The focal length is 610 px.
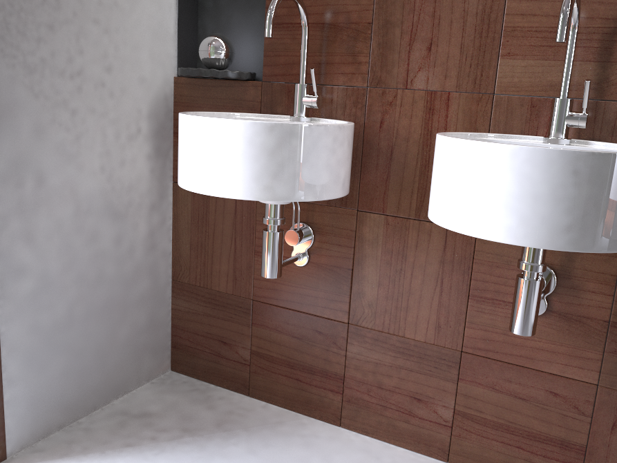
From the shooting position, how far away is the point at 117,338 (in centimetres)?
180

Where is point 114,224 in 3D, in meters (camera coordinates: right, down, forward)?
(-0.54, -0.02, 1.72)

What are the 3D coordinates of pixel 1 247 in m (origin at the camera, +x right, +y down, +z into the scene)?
(-0.71, 0.04, 1.42)

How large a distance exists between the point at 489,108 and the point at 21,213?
112 centimetres

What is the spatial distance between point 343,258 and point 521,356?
20.1 inches

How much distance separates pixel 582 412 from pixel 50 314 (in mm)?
1327

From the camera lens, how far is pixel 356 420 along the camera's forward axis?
1727 millimetres

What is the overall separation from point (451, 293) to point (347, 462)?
1.70ft

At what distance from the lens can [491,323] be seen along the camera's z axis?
1496 mm

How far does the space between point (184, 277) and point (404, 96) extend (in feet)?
2.97

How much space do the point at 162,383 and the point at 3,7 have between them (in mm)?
1169

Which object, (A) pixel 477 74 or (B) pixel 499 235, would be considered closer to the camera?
(B) pixel 499 235

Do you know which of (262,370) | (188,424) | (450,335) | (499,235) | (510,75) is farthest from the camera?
(262,370)

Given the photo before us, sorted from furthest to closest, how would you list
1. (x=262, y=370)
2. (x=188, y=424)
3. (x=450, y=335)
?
(x=262, y=370)
(x=188, y=424)
(x=450, y=335)

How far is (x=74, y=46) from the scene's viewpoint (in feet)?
4.95

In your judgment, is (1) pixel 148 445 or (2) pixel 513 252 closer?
(2) pixel 513 252

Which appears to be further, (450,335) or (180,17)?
(180,17)

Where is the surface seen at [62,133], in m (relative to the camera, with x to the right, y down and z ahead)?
(-0.61, -0.24, 1.52)

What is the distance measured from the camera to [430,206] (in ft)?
3.95

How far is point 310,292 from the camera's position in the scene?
1.73 metres

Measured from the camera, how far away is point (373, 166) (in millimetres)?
1576

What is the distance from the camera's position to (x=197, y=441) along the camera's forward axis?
64.8 inches

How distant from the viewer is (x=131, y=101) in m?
1.70
